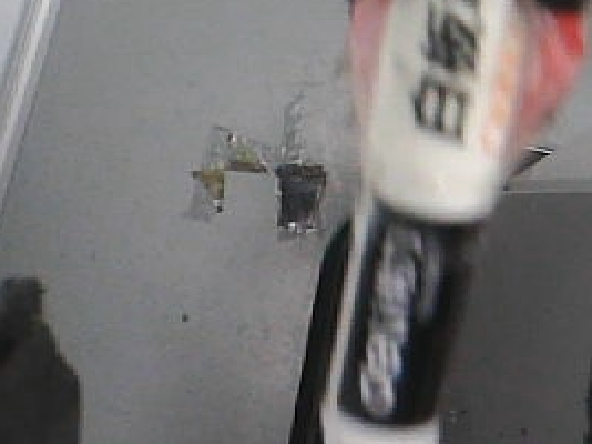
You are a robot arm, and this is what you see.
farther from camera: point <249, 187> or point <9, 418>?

Point <249, 187>.

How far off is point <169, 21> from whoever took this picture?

About 116.2 cm.

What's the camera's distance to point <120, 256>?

About 112.0 cm.

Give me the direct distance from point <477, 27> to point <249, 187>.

About 103.7 cm.

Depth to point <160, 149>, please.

About 114.1 cm.

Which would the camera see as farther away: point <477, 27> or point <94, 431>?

Point <94, 431>.

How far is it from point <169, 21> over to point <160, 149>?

About 14.2 cm.

